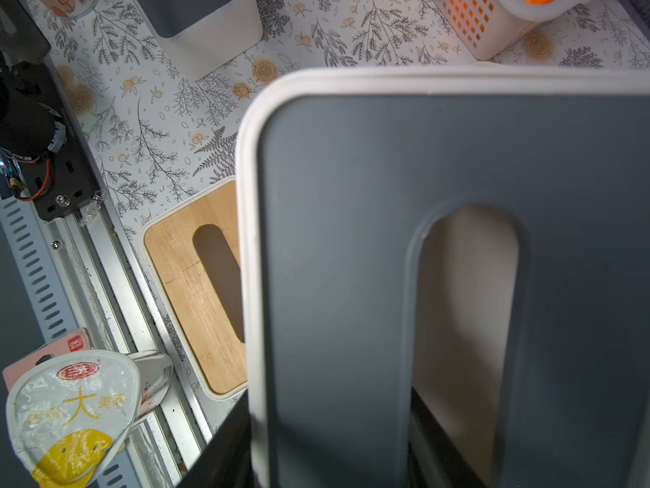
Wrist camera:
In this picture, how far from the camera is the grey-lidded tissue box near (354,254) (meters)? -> approx. 0.069 m
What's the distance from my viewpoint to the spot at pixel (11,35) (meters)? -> approx. 0.160 m
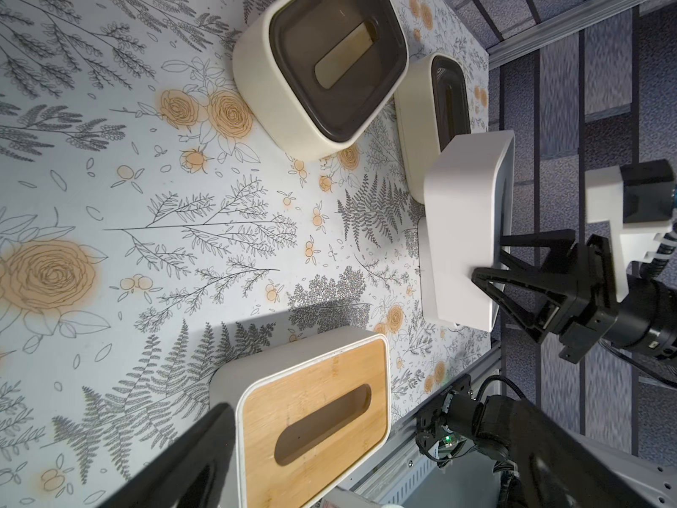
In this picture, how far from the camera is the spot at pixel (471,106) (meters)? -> approx. 0.613 m
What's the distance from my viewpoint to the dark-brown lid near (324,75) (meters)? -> approx. 0.263 m
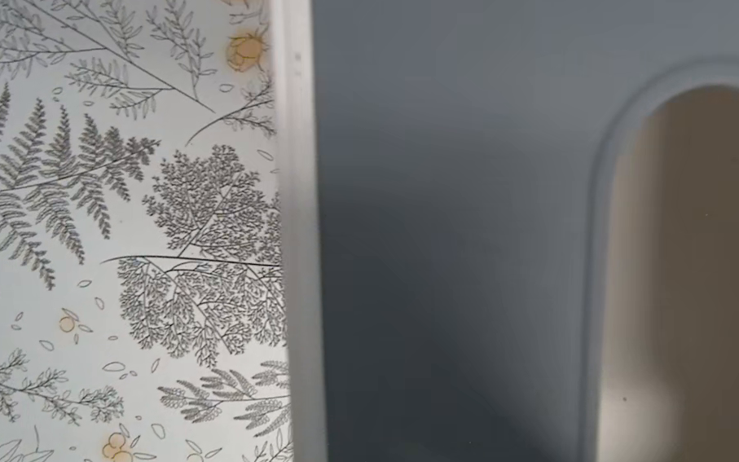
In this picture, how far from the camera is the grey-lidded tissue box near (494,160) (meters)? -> approx. 0.069 m
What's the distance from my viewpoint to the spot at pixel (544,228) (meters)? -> approx. 0.070 m
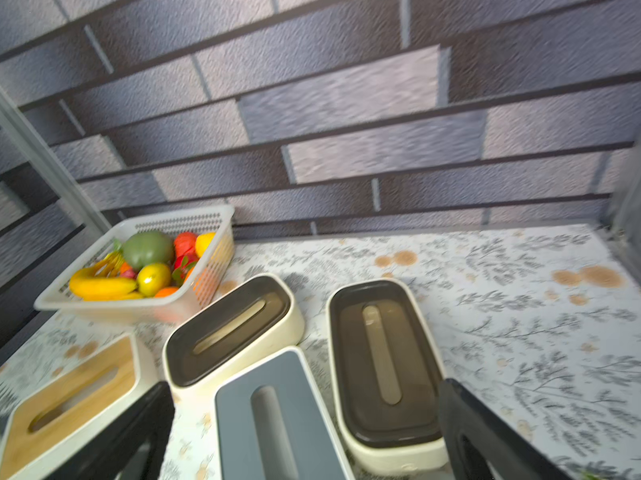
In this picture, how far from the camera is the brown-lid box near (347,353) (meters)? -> approx. 0.326 m
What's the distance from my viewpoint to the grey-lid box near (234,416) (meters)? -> approx. 0.306 m
